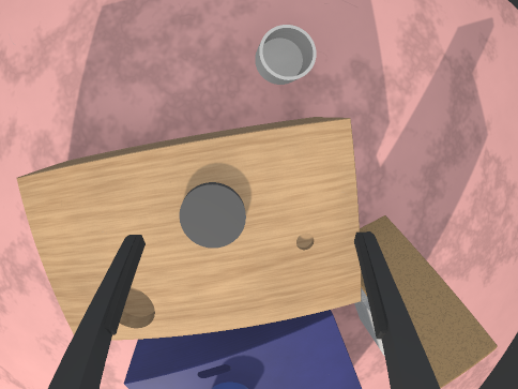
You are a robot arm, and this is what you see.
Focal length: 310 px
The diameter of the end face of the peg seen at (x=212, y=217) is 4 cm.
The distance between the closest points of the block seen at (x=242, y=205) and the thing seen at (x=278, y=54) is 3 cm.
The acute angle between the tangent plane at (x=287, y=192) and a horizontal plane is 0 deg.
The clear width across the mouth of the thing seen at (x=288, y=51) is 4 cm.
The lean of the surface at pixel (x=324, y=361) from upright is 90 deg.
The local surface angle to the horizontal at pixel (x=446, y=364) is 71 deg.
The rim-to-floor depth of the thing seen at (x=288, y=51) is 3 cm.
